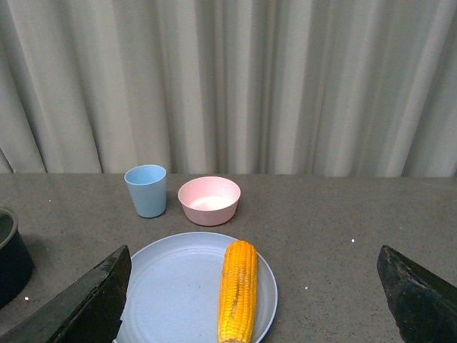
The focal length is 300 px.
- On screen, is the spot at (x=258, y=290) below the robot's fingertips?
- Yes.
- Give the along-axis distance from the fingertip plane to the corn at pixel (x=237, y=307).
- The remaining forward travel before the fingers are even with the corn at pixel (x=237, y=307) is 16.2 centimetres.
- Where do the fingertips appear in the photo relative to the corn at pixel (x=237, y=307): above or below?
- The fingertips appear above the corn at pixel (x=237, y=307) in the photo.
